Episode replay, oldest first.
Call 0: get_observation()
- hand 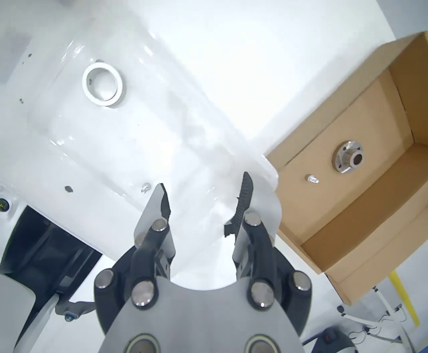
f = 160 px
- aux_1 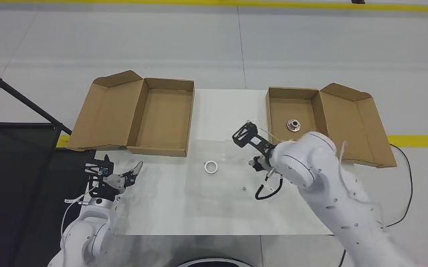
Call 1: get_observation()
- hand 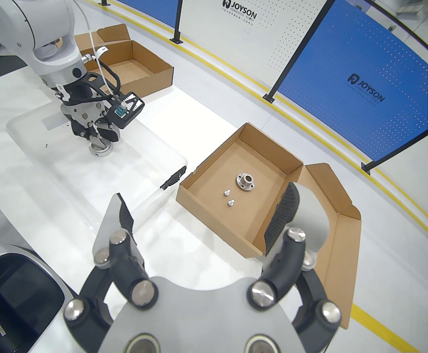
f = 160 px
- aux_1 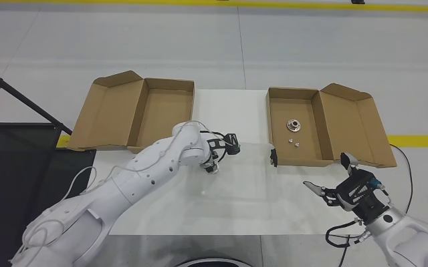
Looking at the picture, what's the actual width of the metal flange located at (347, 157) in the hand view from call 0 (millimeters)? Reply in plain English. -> 54 mm wide.
